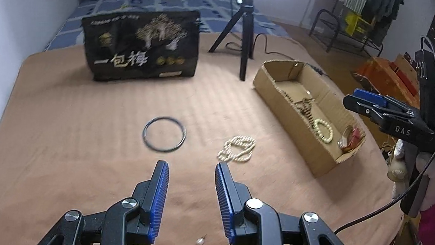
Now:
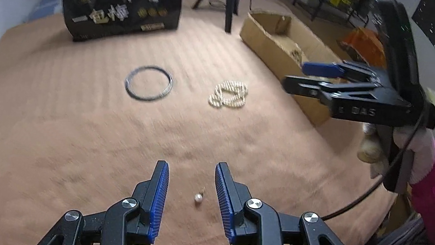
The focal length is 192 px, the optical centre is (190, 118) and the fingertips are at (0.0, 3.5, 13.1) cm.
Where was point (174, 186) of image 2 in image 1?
[179, 230]
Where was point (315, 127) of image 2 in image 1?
[315, 178]
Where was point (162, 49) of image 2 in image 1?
[178, 98]
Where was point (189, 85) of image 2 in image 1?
[201, 139]
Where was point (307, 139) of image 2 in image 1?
[307, 190]
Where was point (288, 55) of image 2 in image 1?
[294, 110]
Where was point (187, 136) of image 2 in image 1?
[195, 188]
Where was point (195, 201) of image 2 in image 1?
[196, 244]
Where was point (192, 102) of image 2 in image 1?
[202, 156]
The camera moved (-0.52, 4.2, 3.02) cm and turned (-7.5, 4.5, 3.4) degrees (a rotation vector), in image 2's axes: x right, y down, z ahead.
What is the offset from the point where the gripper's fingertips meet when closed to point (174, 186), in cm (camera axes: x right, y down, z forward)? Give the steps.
In image 1: (179, 230)
Lens distortion: too large to triangulate
Depth ≈ 20.9 cm
Right of the camera ≈ -1.9 cm
Down from the camera ≈ 7.8 cm
Offset = (right, down, depth) − fingertips = (-1.9, 7.8, 20.9) − (0.0, 3.5, 13.1) = (-1.9, 4.3, 7.8) cm
Would the fingertips close on that exact spot? no
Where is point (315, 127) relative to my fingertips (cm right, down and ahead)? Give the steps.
In image 1: (315, 178)
Lens distortion: too large to triangulate
Depth ≈ 28.4 cm
Right of the camera ≈ 21.8 cm
Down from the camera ≈ 1.5 cm
Offset = (right, down, depth) − fingertips = (21.8, 1.5, 28.4) − (0.0, 3.5, 13.1) = (21.8, -2.0, 15.3) cm
Would the fingertips close on that exact spot? no
